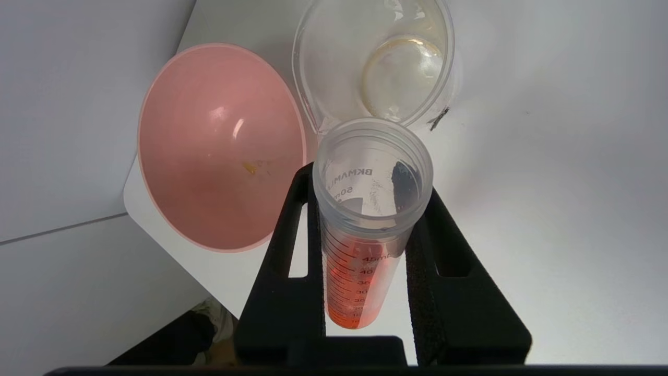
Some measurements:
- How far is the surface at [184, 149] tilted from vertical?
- about 28°
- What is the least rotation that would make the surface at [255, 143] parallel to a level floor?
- about 5°
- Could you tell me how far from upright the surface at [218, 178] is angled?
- about 41°
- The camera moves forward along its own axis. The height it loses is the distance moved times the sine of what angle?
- about 67°
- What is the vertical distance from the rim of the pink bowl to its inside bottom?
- about 6.9 cm
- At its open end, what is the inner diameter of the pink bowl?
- about 13.4 cm
